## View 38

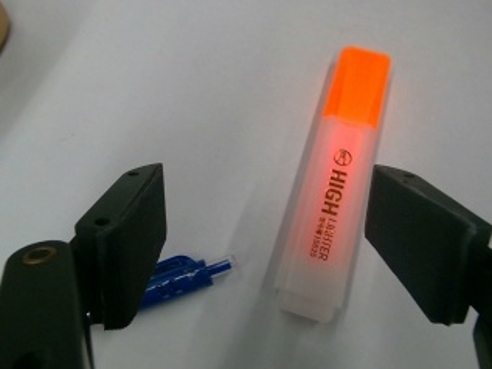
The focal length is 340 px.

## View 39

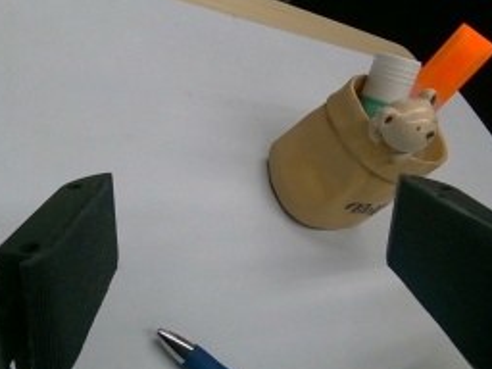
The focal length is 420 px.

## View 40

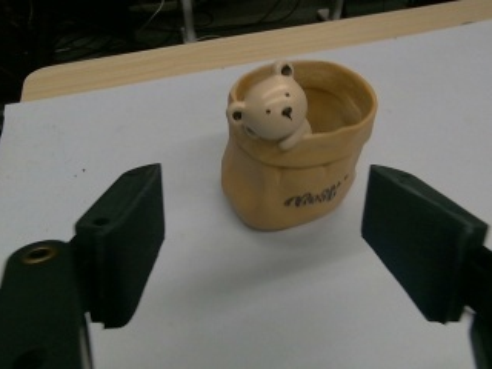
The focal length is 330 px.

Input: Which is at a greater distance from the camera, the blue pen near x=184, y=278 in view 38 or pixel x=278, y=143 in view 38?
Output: The more distant is pixel x=278, y=143 in view 38.
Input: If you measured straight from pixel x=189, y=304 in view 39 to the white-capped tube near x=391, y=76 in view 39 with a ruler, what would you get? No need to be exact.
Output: approx 6 inches
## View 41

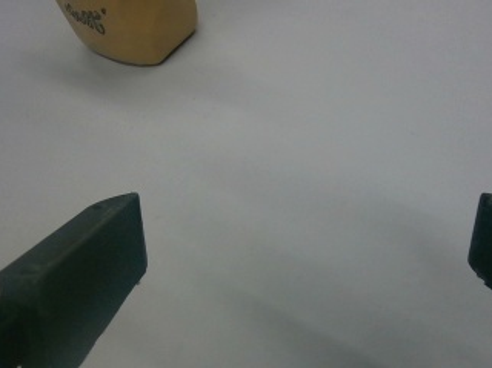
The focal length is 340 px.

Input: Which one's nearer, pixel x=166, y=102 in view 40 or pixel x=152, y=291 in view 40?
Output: Pixel x=152, y=291 in view 40 is closest.
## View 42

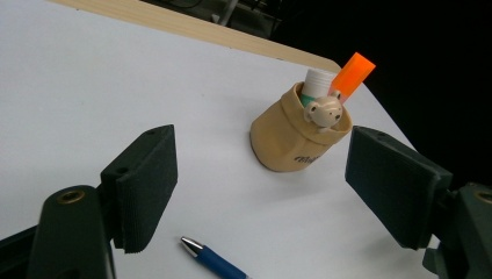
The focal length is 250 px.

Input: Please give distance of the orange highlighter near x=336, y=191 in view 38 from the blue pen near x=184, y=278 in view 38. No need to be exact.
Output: roughly 3 inches
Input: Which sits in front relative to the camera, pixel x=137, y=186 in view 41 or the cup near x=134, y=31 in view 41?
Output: Pixel x=137, y=186 in view 41 is in front.
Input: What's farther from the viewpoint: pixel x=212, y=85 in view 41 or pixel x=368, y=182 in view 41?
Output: It would be pixel x=212, y=85 in view 41.
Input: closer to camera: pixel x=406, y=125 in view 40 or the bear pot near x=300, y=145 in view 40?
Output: Pretty sure it's the bear pot near x=300, y=145 in view 40.
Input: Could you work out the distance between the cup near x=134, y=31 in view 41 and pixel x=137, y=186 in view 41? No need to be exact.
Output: Straight line: 4 inches.
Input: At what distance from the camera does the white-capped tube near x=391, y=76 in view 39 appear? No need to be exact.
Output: It's about 9 inches away.
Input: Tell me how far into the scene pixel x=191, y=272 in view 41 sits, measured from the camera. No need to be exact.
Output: Around 6 inches.
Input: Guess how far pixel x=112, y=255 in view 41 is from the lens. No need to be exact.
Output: I'd estimate 3 inches.
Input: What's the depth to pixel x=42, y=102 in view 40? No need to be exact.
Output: I'd estimate 12 inches.
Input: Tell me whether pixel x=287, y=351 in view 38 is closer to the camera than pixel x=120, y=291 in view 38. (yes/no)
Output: no
